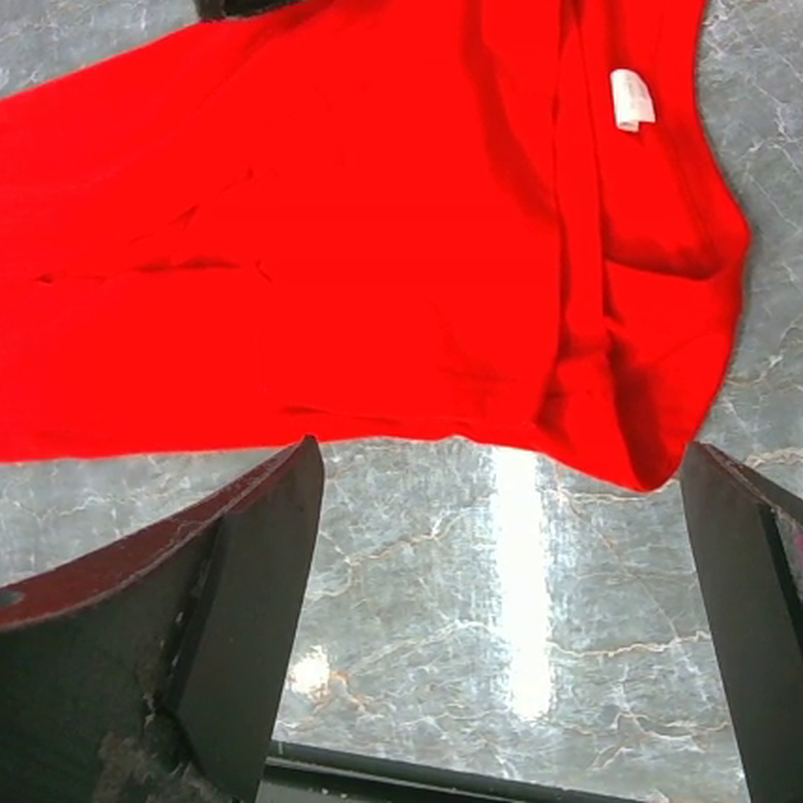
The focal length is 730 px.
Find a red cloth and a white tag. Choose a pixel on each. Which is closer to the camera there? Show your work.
Red cloth: at (365, 212), depth ≈ 36.3 cm
White tag: at (631, 96), depth ≈ 31.4 cm
Comparison: 31.4 < 36.3
Closer to the camera: white tag
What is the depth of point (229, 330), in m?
0.395
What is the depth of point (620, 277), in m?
0.316
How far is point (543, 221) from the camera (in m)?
0.329
